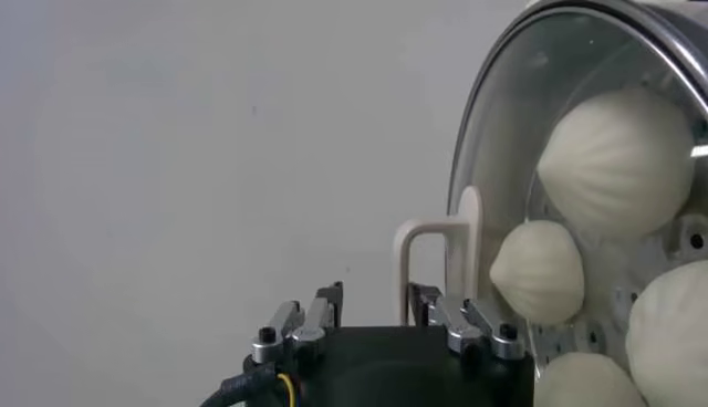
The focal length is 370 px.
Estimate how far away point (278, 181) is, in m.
0.52
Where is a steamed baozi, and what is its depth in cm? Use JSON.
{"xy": [537, 265], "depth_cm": 25.7}
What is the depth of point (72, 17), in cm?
53.5
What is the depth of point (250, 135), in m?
0.52
